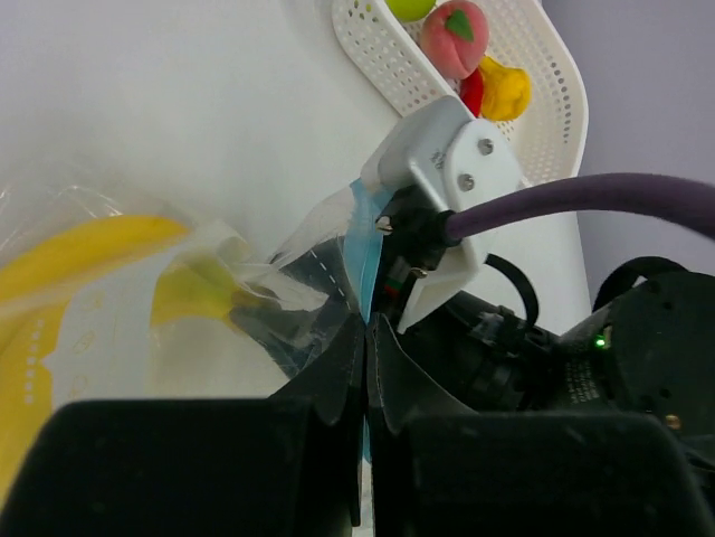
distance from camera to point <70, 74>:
28.9 centimeters
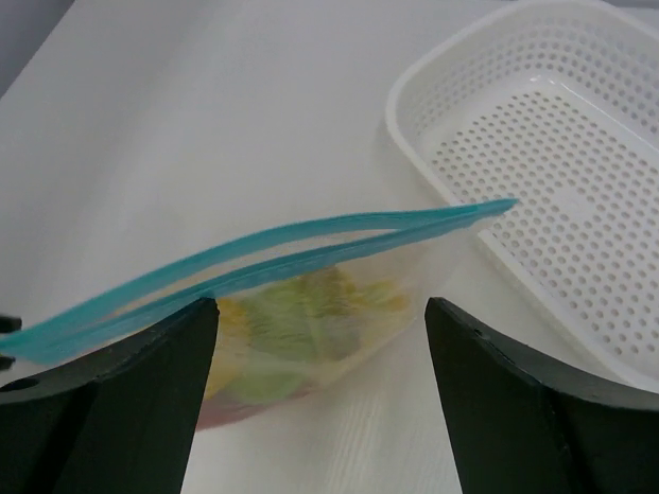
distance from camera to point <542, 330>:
35.3 centimeters
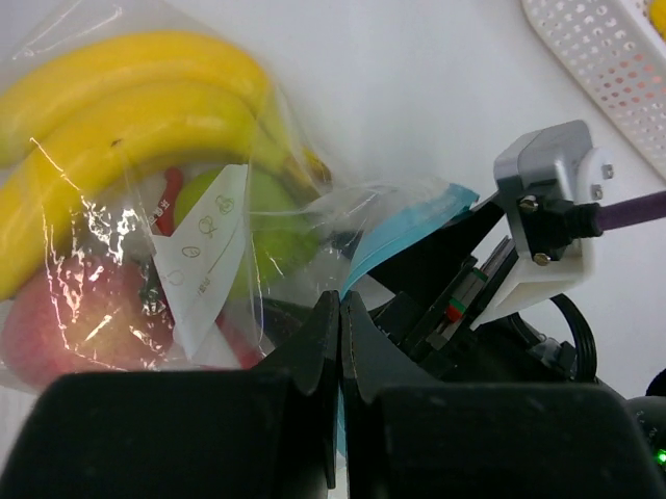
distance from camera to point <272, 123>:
25.9 centimeters
